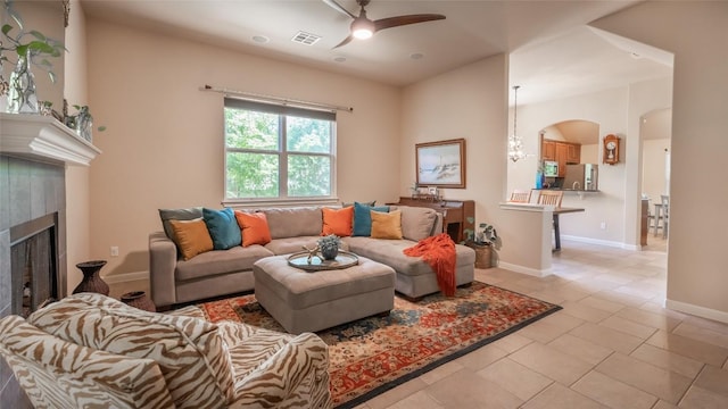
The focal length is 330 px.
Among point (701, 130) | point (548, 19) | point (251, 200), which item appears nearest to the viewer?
point (701, 130)

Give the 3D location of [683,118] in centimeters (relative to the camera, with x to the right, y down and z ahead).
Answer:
(279, -75, 288)

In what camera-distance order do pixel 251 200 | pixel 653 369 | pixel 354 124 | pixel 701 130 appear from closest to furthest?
pixel 653 369 < pixel 701 130 < pixel 251 200 < pixel 354 124

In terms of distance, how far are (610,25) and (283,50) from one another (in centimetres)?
366

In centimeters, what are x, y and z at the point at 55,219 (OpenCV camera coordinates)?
(-207, 10, 221)

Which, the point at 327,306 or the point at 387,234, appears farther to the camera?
the point at 387,234

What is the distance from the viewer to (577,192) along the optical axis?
256 inches

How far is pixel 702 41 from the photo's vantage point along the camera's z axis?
109 inches

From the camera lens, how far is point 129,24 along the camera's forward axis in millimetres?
3615

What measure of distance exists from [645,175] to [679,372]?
820 cm

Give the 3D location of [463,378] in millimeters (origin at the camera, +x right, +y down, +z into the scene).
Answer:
(587, 1030, 1947)

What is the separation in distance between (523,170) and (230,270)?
260 inches

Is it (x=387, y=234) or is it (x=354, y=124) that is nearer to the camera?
(x=387, y=234)

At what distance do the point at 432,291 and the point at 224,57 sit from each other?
12.6 ft

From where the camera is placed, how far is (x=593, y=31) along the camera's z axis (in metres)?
3.63

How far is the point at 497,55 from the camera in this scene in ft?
14.3

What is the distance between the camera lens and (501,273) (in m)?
4.22

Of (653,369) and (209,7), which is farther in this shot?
(209,7)

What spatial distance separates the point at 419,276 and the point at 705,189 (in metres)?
2.52

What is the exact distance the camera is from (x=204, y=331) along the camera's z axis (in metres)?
0.80

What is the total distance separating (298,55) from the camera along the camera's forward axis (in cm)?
444

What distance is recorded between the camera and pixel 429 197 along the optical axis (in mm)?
5312

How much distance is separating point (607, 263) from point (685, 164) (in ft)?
7.69
